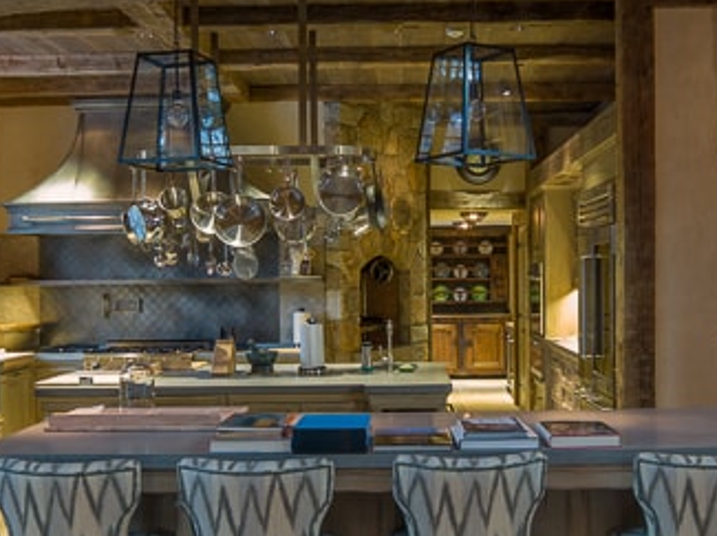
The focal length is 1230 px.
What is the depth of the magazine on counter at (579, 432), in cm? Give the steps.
Edge pixels: (539, 434), (620, 434)
Actual size ≈ 25.8 cm
Size in the image = 620 − 539 = 81 px
Depth = focal length × actual size ÷ size in the image = 1230 × 25.8 ÷ 81 = 391.8 cm
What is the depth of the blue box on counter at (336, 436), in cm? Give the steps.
Edge pixels: (290, 434), (371, 434)
Actual size ≈ 25.5 cm
Size in the image = 371 − 290 = 81 px
Depth = focal length × actual size ÷ size in the image = 1230 × 25.5 ÷ 81 = 387.2 cm
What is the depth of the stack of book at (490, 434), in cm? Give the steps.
Edge pixels: (451, 434), (538, 434)
Actual size ≈ 27.8 cm
Size in the image = 538 − 451 = 87 px
Depth = focal length × actual size ÷ size in the image = 1230 × 27.8 ÷ 87 = 393.0 cm
